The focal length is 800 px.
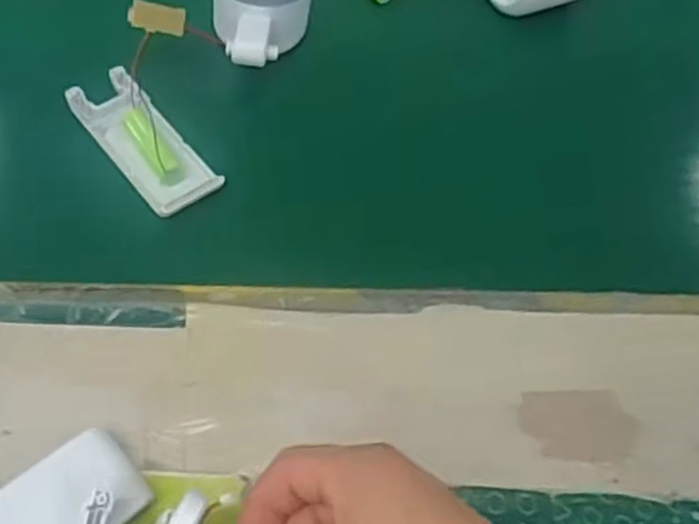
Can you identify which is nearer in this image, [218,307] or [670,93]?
[218,307]

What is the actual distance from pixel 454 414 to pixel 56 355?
17.7 centimetres

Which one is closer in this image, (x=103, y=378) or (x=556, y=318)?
(x=103, y=378)

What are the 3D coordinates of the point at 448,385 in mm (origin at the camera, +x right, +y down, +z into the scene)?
(42, 54, 368)

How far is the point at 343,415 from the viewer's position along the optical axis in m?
0.35

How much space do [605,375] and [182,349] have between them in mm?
188

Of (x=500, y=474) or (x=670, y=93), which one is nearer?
(x=500, y=474)

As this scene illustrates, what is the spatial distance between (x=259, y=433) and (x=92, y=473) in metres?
0.07

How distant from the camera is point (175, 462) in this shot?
1.074ft

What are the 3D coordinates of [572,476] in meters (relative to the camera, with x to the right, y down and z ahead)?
(0.089, 0.088, 0.356)

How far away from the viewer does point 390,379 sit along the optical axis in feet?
1.20

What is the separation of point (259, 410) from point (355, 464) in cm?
9.1

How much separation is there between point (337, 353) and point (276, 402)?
0.04 m

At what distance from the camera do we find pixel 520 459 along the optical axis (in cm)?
35.6

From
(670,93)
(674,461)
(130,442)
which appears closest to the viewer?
(130,442)

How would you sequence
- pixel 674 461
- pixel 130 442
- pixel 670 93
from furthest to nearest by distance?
pixel 670 93 → pixel 674 461 → pixel 130 442

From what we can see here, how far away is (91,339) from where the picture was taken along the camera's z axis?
0.35 meters

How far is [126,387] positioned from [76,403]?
0.02 metres

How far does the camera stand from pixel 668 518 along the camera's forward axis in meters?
0.35

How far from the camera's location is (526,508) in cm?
34.4

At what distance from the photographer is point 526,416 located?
0.37 metres

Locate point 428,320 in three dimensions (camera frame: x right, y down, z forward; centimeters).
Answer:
(3.5, 2.7, 38.8)

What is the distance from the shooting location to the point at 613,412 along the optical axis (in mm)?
374
